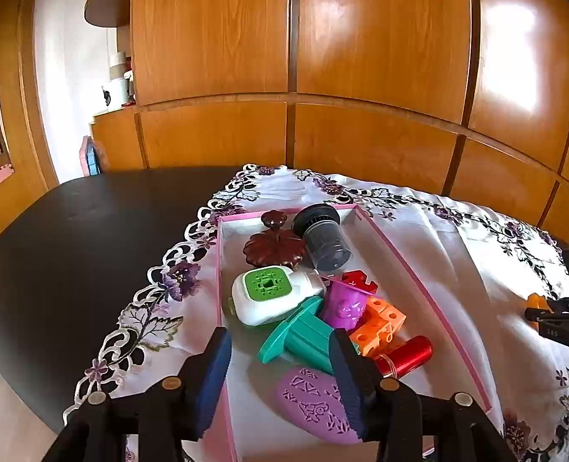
Check: the spot at (291, 365) nearer than 300 millimetres to camera? Answer yes or no.
yes
Of the spot at (240, 391) and the spot at (484, 222), which one is farther from the camera?
the spot at (484, 222)
Camera-to-spot at (416, 159) range? Answer in millimetres. No need to be exact. Spell it out.
five hundred seven millimetres
How much extra distance from the camera does the spot at (415, 201) have compared with the spot at (333, 231)? Answer in millimetres. No need to be exact. Spell it out.
one hundred seventy-seven millimetres
How much distance separates the camera from the spot at (323, 352)? Answer in millimetres. No need to be exact. Spell it out.
one hundred sixty-three millimetres
Checking: how far is the spot at (415, 201) from the spot at (333, 231)? Answer in millimetres. No need to be exact. Spell it out.
two hundred seventy millimetres
